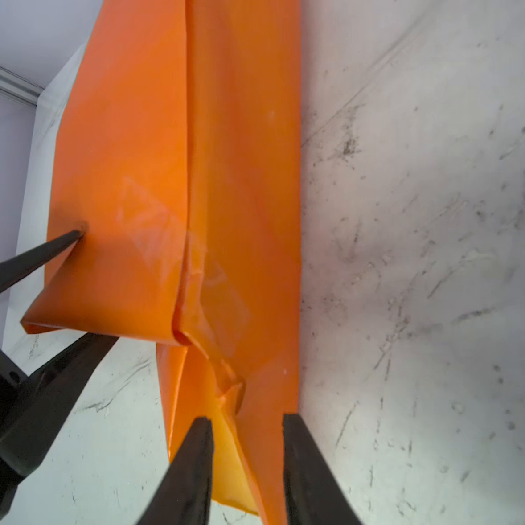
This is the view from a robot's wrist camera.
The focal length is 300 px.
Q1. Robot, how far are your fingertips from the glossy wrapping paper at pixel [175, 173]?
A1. 8.5 cm

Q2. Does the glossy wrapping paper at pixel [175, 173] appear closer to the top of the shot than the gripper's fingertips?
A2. yes

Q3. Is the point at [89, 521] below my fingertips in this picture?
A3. yes

